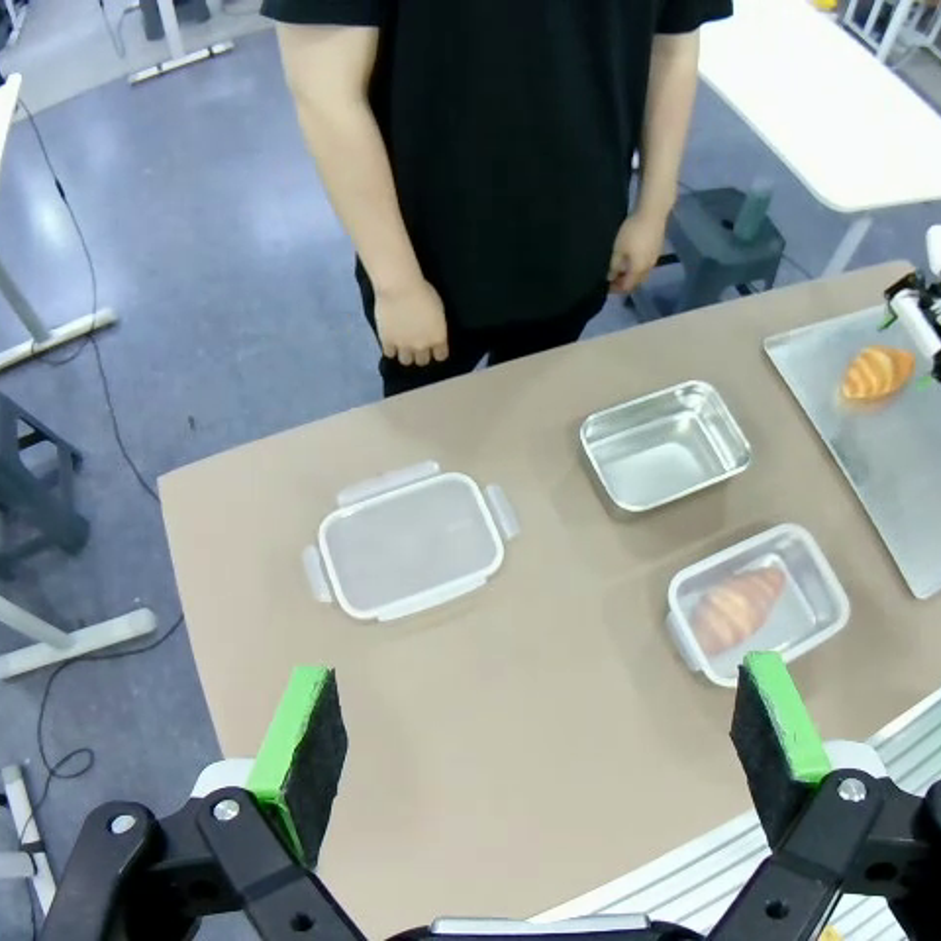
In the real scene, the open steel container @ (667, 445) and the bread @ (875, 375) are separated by 32 centimetres, point to point.
